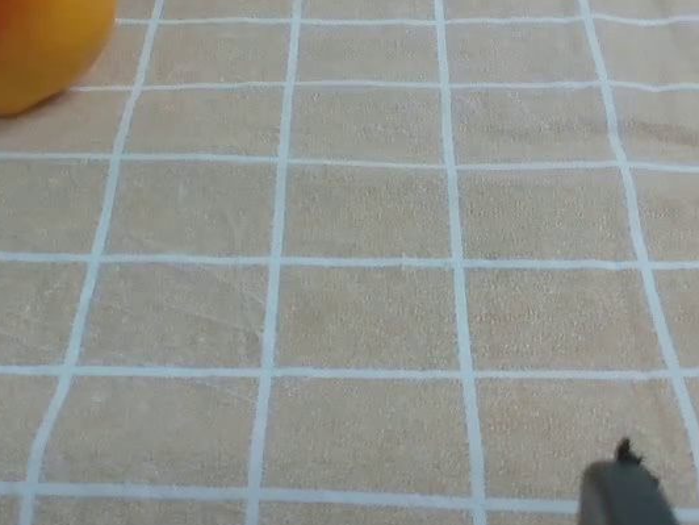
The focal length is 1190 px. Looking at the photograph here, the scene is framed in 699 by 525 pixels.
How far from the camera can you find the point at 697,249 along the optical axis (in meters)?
0.32

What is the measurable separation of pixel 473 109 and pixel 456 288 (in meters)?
0.08

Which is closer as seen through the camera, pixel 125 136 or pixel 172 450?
pixel 172 450

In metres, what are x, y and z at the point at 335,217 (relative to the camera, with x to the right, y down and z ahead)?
(-0.004, -0.012, 0.323)

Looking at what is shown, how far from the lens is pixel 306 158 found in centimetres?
34.1

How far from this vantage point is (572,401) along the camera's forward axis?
0.28 meters

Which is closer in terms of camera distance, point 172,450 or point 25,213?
point 172,450

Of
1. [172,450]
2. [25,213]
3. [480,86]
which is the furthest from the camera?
[480,86]

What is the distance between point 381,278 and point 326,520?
7.4cm

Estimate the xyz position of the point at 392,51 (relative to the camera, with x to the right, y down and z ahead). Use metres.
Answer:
(0.013, -0.067, 0.380)

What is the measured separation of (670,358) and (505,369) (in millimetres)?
39

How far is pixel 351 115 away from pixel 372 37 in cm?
4.3

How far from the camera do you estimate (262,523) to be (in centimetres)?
25.2

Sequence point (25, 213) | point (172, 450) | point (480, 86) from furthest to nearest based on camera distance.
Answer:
point (480, 86)
point (25, 213)
point (172, 450)

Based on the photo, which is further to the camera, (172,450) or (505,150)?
(505,150)

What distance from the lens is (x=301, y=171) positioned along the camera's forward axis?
1.104 feet

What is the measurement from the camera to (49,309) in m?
0.30

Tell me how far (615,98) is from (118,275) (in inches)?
6.29

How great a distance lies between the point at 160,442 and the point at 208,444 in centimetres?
1.1

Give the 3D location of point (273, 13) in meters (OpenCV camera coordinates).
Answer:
(-0.025, -0.083, 0.397)

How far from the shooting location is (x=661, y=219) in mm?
325

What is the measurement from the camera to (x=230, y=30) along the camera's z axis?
0.39 m

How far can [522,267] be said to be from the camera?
310mm
